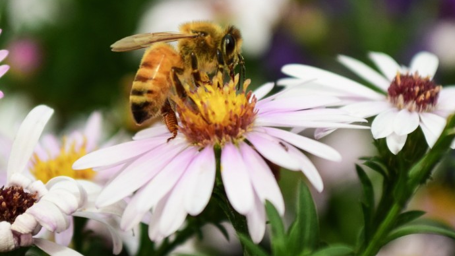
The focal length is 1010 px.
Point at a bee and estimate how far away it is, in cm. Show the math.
Position in the image: (178, 66)
Endpoints: (129, 97), (237, 29)
Size in pixels = √((237 − 129)² + (97 − 29)²) = 128 px
Physical size ≈ 1.5 cm
Distance from the camera = focal length × physical size / size in pixels = 1010 × 1.5 / 128 = 11.8 cm
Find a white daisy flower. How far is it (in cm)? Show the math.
Position in the image: (196, 159)
Endpoints: (99, 196), (362, 119)
Size in pixels = √((362 − 99)² + (196 − 119)²) = 274 px
Physical size ≈ 2.6 cm
Distance from the camera = focal length × physical size / size in pixels = 1010 × 2.6 / 274 = 9.6 cm
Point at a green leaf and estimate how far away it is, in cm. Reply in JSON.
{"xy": [425, 230], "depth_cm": 9.5}
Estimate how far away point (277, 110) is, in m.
0.10
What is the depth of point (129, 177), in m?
0.09
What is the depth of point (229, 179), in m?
0.09
